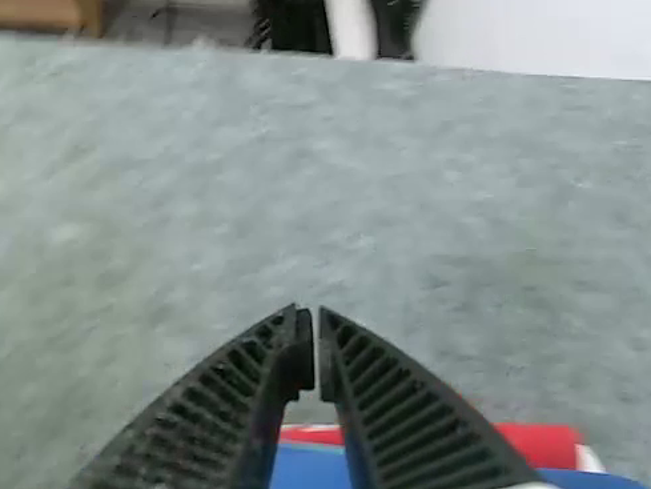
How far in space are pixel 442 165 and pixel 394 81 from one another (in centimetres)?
5.7

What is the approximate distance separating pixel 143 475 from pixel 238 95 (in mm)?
259

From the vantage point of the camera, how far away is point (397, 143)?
1.062ft

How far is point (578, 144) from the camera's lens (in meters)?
0.342

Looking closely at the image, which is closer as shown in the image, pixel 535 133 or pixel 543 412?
pixel 543 412

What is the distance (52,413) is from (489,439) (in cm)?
21.1

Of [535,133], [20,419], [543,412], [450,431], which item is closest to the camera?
[450,431]

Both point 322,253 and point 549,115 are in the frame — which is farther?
point 549,115

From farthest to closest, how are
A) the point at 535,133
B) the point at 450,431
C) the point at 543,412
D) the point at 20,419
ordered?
the point at 535,133 → the point at 543,412 → the point at 20,419 → the point at 450,431

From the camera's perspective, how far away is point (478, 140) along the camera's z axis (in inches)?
13.08

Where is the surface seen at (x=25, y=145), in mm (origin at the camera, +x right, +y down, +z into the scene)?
(-141, -47, 292)

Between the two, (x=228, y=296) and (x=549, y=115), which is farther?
(x=549, y=115)

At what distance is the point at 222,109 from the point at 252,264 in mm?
86

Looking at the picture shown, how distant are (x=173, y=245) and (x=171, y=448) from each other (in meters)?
0.200

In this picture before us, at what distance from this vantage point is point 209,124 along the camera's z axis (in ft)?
1.019

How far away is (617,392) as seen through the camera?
0.291 meters

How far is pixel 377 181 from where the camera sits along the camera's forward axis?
1.027 feet

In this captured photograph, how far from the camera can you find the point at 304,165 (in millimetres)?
310

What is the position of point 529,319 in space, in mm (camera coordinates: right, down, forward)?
(101, 37, 298)

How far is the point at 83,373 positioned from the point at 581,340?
9.14 inches

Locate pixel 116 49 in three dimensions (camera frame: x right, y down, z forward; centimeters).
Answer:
(-10.8, -10.1, 31.9)

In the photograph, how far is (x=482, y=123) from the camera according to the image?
337 millimetres

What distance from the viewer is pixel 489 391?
0.280 meters
